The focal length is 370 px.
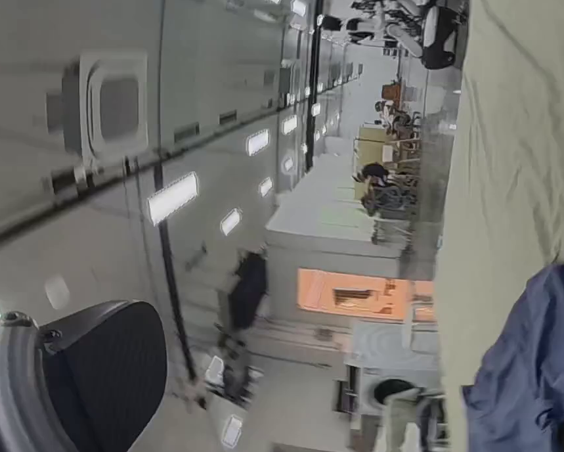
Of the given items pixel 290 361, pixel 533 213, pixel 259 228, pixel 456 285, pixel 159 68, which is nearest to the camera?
pixel 533 213

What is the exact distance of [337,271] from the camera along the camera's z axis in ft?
27.002

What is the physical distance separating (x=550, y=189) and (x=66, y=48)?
6018mm

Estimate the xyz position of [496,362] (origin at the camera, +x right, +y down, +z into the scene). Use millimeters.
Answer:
(290, 218, 467)

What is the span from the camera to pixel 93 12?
4797mm

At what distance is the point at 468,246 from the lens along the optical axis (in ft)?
2.773

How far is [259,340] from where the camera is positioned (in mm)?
8478

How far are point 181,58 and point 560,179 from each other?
27.384 feet

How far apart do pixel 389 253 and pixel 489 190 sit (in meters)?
7.284

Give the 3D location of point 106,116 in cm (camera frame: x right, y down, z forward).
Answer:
(-172.3, -92.3, 329.2)

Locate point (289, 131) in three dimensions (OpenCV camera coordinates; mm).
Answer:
(174, -2462, 9581)

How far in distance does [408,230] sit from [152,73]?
20.128ft

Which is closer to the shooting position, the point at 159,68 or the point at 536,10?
the point at 536,10

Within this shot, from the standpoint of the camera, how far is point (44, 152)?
4808mm

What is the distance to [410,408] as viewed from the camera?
1.848 metres

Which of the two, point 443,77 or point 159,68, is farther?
point 159,68

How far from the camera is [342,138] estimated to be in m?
8.929

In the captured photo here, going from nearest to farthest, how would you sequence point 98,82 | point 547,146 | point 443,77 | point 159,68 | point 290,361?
point 547,146 → point 98,82 → point 443,77 → point 159,68 → point 290,361

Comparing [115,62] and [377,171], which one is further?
[377,171]

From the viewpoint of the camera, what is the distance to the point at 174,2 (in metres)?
6.648

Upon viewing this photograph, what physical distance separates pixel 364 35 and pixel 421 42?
2.237ft

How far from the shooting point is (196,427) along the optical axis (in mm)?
7369

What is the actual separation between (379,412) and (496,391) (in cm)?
274.4
